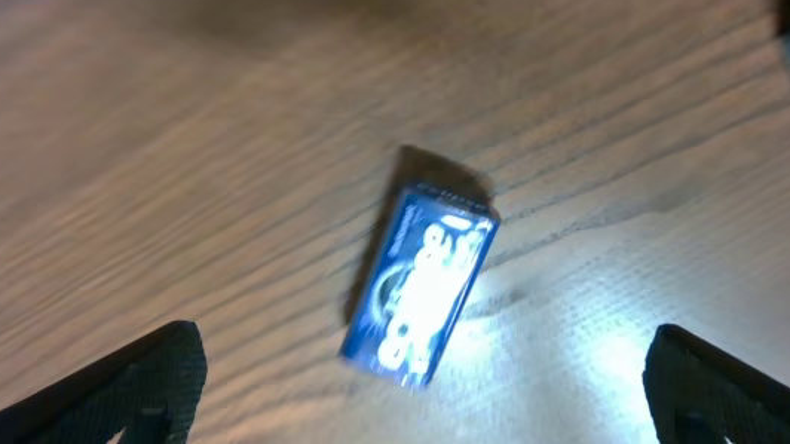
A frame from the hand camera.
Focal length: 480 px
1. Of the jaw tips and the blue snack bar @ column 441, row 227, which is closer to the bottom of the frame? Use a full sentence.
The jaw tips are nearer the bottom of the frame than the blue snack bar @ column 441, row 227.
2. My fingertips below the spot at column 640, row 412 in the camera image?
No.
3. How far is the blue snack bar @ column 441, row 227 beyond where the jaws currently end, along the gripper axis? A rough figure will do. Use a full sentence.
The along-axis distance from the fingertips to the blue snack bar @ column 441, row 227 works out to 8 cm.
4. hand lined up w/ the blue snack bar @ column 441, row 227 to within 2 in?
yes
